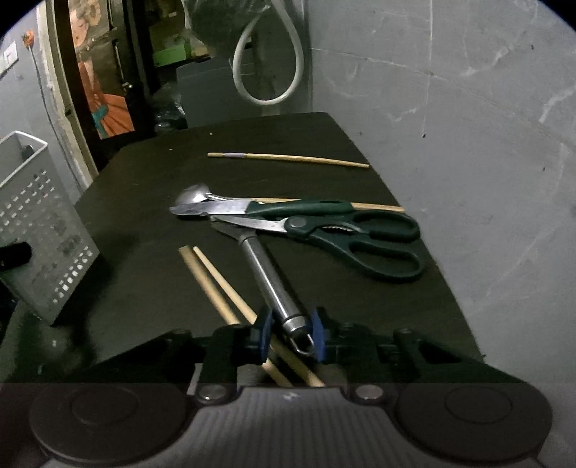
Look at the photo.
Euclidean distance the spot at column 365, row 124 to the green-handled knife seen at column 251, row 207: 20.1 cm
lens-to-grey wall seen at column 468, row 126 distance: 13.6 cm
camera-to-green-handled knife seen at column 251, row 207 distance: 26.0 cm
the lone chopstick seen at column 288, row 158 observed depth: 35.3 cm
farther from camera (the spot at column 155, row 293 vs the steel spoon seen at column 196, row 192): the steel spoon seen at column 196, row 192
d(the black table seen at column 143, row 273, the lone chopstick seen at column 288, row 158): 23.7 cm
